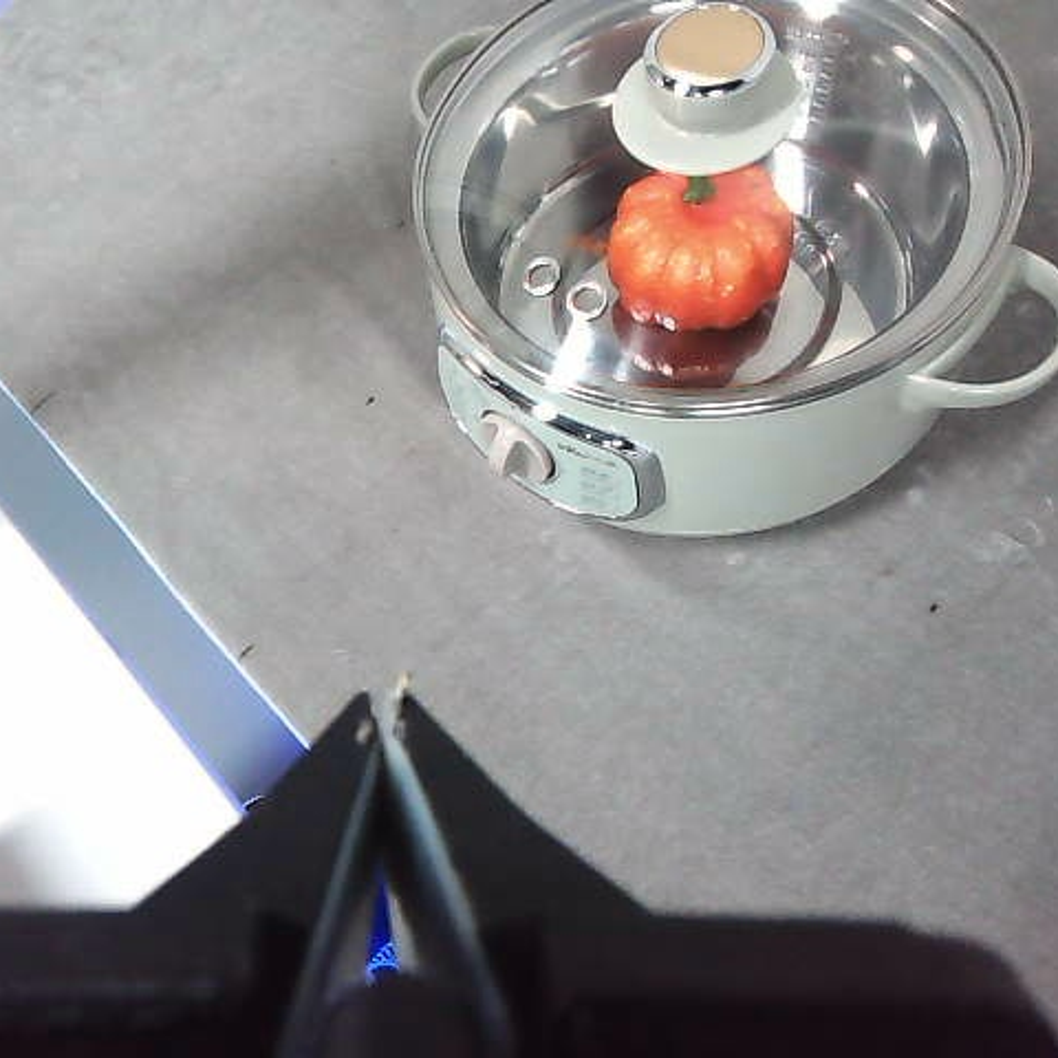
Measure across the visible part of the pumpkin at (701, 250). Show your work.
True span ≈ 8.0 cm
Edge pixels: (604, 257), (791, 244)
Span in the image = √((791 − 604)² + (257 − 244)²) = 187 px
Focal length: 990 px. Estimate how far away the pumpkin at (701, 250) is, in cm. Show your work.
Distance from the camera = focal length × true span ÷ span in the image = 990 × 8.0 ÷ 187 = 42.4 cm
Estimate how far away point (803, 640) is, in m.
0.461
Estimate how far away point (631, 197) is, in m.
0.461
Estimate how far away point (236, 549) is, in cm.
54.7
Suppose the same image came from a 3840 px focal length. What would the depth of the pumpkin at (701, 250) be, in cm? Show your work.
Distance from the camera = focal length × true span ÷ span in the image = 3840 × 8.0 ÷ 187 = 164.3 cm
